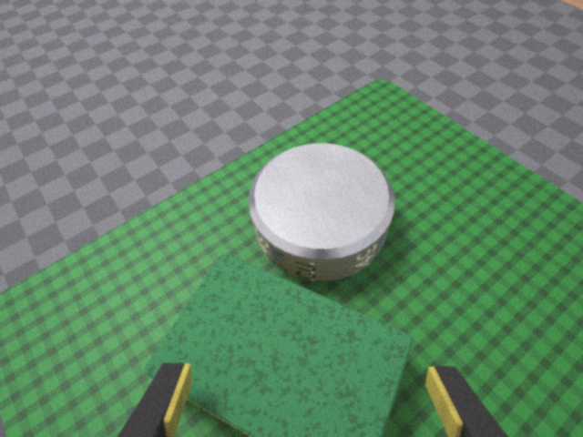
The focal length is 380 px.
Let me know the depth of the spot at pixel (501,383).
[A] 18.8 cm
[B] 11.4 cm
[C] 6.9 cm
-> A
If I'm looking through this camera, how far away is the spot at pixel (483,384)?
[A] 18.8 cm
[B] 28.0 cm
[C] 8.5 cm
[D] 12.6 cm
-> A
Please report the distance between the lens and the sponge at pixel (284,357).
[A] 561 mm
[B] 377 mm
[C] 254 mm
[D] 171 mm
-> D
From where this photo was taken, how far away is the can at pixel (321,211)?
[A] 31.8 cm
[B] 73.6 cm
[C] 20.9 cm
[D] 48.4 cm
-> C
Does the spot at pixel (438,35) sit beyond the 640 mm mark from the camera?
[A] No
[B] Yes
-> A
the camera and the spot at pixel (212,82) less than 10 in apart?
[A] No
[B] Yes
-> A
